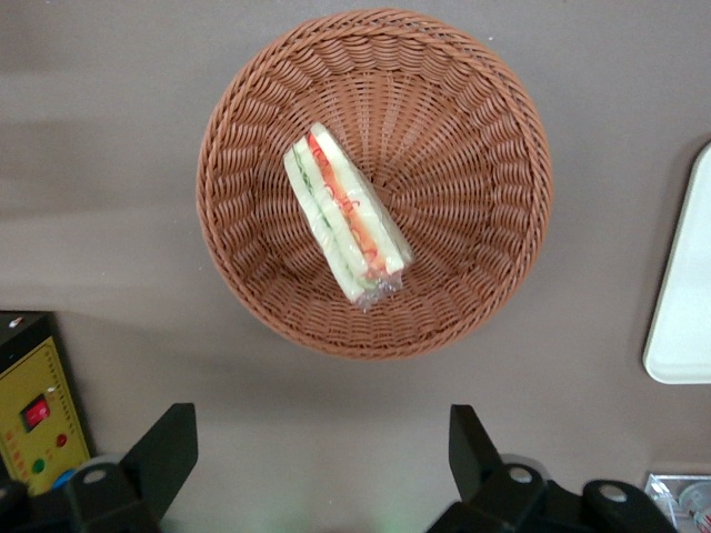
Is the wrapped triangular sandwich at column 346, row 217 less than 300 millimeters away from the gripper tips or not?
Yes.
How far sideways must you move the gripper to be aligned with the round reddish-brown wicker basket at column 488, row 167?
It comes to 12.8 centimeters to the right.
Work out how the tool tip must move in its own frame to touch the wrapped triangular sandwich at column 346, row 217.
Move 0.4 centimeters to the right, 6.6 centimeters up and 16.7 centimeters forward.
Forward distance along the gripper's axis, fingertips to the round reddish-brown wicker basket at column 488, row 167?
23.7 centimeters from the fingertips.
